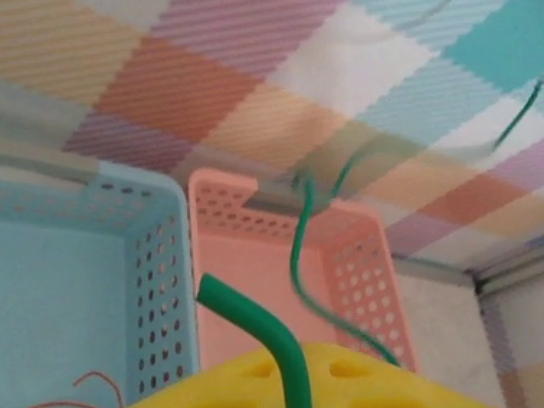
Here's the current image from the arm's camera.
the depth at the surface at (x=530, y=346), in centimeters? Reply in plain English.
The depth of the surface at (x=530, y=346) is 74.6 cm.
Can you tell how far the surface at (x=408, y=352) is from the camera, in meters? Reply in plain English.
The distance between the lens and the surface at (x=408, y=352) is 0.492 m.
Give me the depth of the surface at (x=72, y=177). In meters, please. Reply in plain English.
The depth of the surface at (x=72, y=177) is 0.376 m.
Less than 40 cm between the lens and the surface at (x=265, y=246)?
no
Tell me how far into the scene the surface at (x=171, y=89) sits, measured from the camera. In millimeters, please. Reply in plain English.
The camera sees the surface at (x=171, y=89) at a depth of 391 mm.
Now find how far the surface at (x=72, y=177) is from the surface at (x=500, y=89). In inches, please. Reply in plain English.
The distance of the surface at (x=500, y=89) from the surface at (x=72, y=177) is about 12.5 in.
